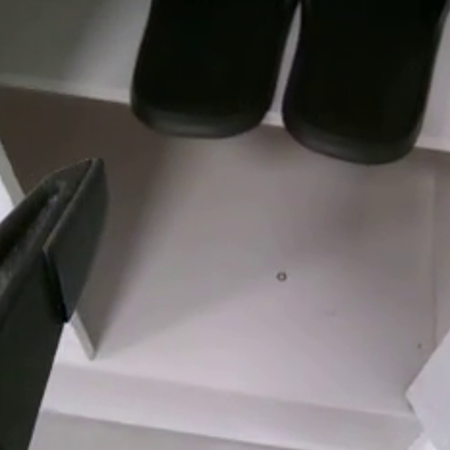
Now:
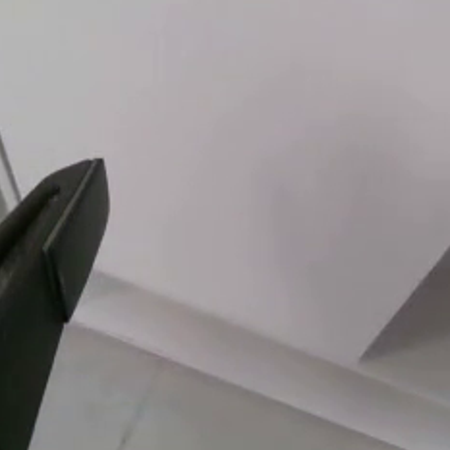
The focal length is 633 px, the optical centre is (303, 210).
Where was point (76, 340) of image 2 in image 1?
out of view
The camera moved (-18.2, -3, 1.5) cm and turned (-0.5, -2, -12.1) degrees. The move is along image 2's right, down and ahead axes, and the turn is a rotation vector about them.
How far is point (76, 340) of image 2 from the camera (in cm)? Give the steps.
Same point in image 1: out of view, so can't triangulate
Estimated depth: about 55.1 cm
